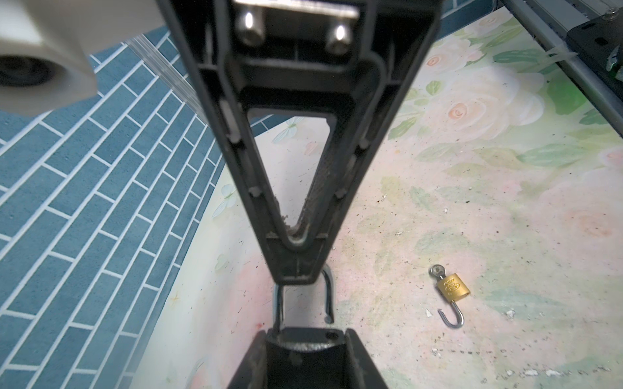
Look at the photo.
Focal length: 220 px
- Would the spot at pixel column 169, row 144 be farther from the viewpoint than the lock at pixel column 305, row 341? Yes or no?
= yes
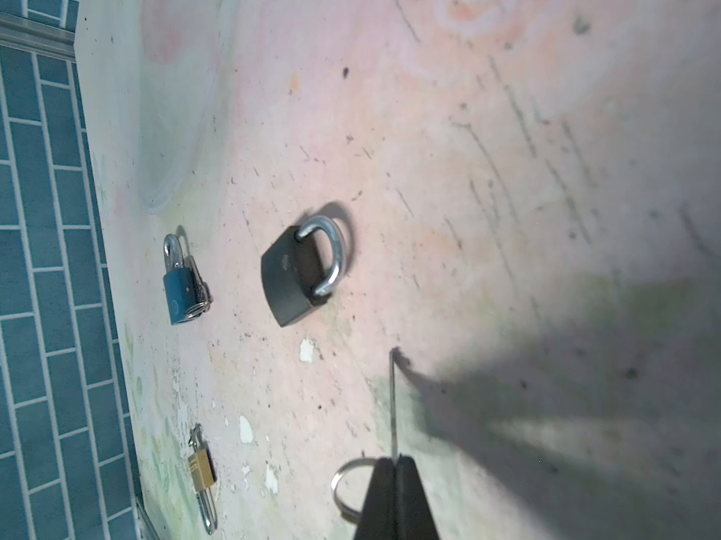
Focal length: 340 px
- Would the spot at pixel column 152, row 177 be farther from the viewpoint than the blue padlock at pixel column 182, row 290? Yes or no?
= yes
